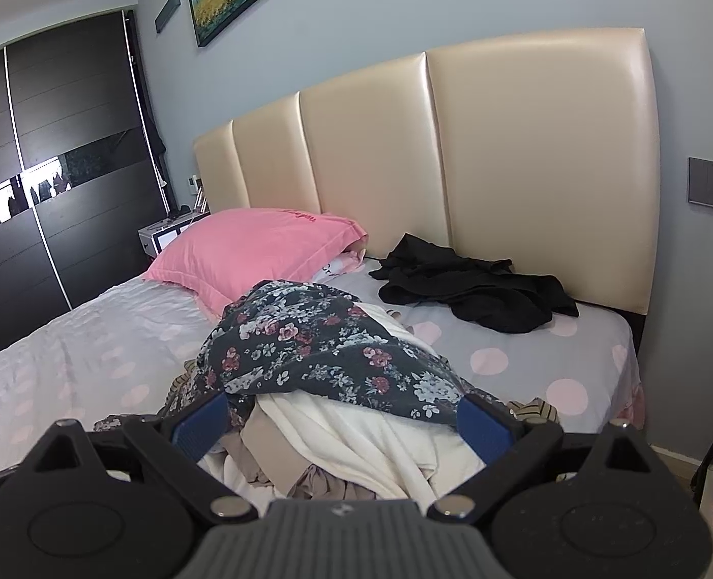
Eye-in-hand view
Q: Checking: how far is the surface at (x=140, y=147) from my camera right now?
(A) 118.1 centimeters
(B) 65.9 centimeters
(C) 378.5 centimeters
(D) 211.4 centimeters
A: D
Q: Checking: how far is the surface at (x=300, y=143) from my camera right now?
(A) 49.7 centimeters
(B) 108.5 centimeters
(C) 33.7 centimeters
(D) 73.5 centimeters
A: B
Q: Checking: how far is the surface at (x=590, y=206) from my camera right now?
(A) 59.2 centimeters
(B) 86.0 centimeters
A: A
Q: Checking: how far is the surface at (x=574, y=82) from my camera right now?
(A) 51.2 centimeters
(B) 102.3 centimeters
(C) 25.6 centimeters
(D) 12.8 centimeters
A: A
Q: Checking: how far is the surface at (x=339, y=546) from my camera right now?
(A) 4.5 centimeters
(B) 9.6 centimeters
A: A
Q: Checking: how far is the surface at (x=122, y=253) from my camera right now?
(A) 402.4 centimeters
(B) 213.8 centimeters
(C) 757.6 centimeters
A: B
